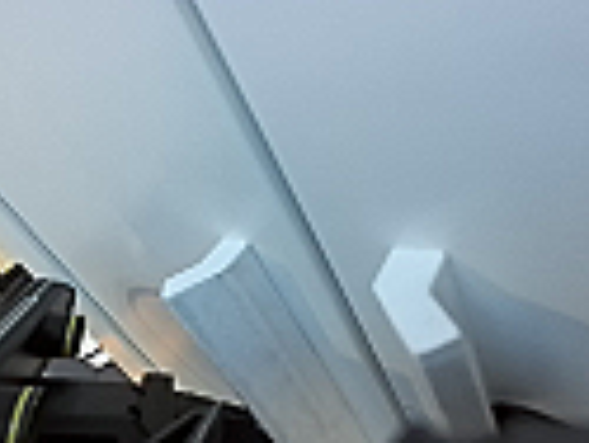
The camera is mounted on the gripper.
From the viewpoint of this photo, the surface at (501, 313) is 10.1 centimeters away.
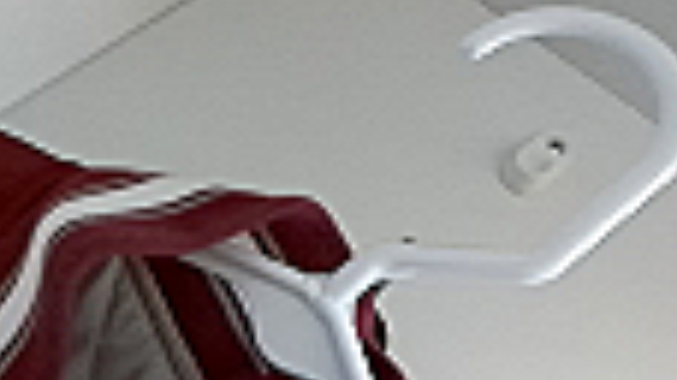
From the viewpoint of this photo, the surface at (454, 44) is 39.4 centimeters away.
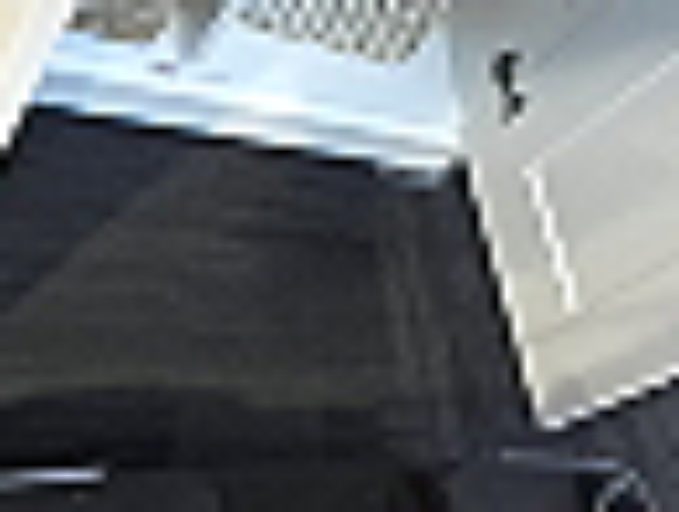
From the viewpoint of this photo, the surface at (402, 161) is 122.6 centimeters away.
